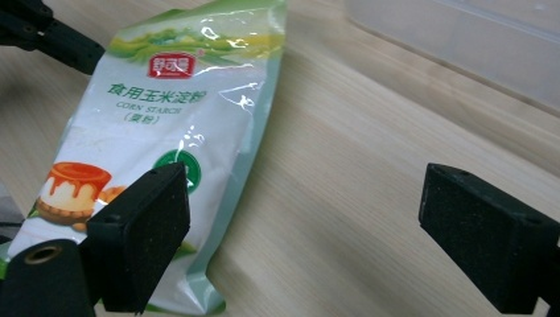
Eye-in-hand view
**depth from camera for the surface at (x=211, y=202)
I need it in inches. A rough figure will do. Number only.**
6

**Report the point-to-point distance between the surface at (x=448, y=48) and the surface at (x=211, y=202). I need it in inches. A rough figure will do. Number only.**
6

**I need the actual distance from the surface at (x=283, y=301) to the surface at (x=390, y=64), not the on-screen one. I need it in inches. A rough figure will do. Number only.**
6

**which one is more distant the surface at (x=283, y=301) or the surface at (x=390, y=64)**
surface at (x=390, y=64)

